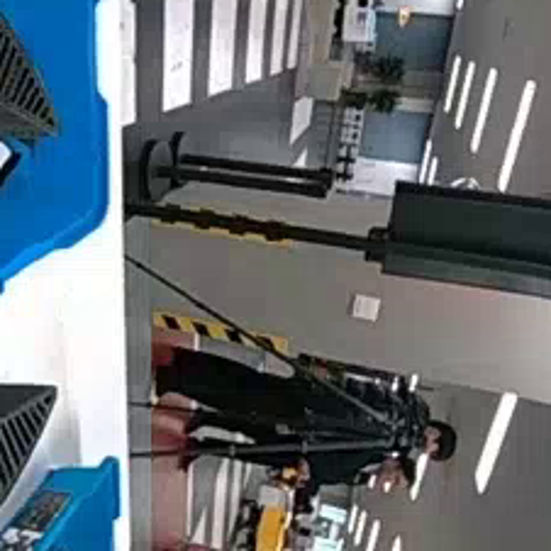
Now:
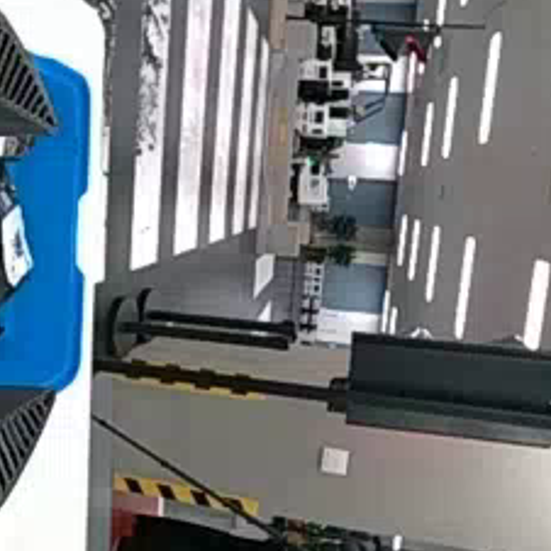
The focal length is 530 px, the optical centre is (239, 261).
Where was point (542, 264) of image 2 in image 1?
out of view
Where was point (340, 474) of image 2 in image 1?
[369, 319]
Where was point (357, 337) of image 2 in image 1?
[400, 187]
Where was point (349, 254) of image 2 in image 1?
[393, 100]
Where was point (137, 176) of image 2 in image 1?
[167, 4]
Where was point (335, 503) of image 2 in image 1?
[362, 345]
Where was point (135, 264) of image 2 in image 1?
[167, 105]
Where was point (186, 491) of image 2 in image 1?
[220, 329]
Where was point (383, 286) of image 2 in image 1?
[426, 135]
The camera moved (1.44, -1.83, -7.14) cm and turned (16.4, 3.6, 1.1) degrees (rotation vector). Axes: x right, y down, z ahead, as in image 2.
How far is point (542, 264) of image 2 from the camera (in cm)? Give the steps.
In image 1: out of view, so can't triangulate
Depth by eye ≈ 416.6 cm
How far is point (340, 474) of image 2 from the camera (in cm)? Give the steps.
In image 1: (369, 319)
Lens distortion: small
Without the rotation = (369, 319) rotated by (-16.4, -3.6, -1.1) degrees = (345, 478)
Shift in x = 345 − 340 = 5 px, too small to triangulate
Depth by eye ≈ 260.1 cm
